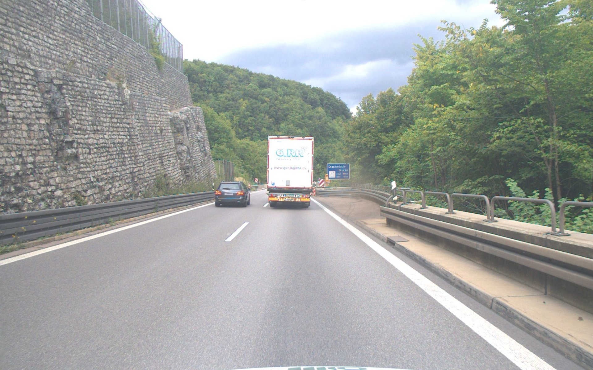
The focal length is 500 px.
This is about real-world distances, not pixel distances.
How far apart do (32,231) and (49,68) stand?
25.2ft

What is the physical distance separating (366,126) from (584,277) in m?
51.2

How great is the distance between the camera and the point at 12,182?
1229 centimetres

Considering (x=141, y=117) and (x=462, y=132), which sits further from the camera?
(x=141, y=117)

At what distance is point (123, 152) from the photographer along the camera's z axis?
21222mm

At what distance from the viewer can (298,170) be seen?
27175 mm

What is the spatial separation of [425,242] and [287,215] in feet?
38.3

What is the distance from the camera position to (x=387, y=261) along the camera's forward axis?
9.75m

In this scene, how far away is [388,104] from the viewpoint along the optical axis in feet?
188

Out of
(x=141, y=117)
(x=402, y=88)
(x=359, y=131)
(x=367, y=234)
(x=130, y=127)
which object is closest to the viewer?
(x=367, y=234)

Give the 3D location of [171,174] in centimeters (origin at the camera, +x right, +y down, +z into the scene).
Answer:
(-805, -43, 3081)

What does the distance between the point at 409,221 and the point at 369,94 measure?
46.3 metres

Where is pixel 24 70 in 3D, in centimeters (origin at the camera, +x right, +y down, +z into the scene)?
(-776, -298, 1399)

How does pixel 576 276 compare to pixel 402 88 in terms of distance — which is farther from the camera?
pixel 402 88

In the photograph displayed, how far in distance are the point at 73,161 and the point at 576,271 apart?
1494 centimetres

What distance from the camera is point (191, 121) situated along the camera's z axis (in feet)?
141

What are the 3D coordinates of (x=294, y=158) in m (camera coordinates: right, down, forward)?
(-0.38, -1.19, 26.94)

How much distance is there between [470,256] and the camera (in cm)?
883

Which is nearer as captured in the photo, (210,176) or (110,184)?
(110,184)

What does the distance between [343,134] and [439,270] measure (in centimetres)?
4855

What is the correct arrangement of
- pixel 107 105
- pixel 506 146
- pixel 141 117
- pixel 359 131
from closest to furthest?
pixel 506 146
pixel 107 105
pixel 141 117
pixel 359 131

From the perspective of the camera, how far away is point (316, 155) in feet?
88.4

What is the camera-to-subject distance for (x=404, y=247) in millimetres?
11139
